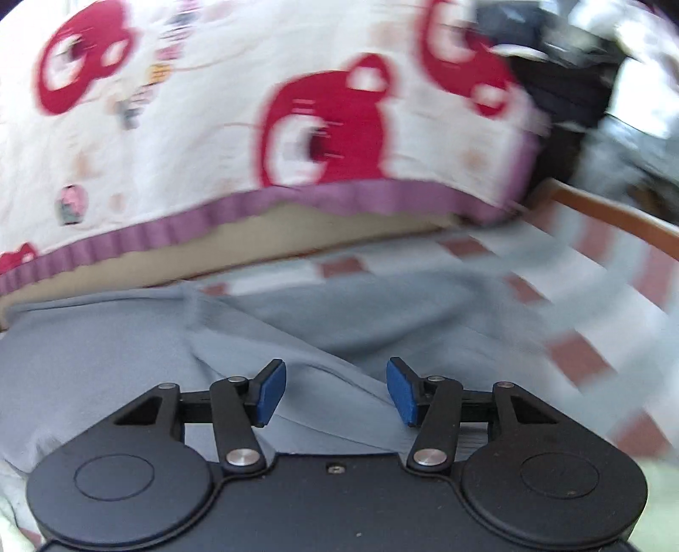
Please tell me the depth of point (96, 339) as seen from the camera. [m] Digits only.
0.321
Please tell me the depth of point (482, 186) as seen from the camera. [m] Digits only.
0.471
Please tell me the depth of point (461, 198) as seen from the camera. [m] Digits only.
0.507
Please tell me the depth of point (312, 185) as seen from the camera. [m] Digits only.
0.407
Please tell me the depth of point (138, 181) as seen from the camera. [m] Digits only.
0.385
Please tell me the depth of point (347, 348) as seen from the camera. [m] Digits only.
0.301
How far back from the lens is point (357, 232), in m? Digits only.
0.524
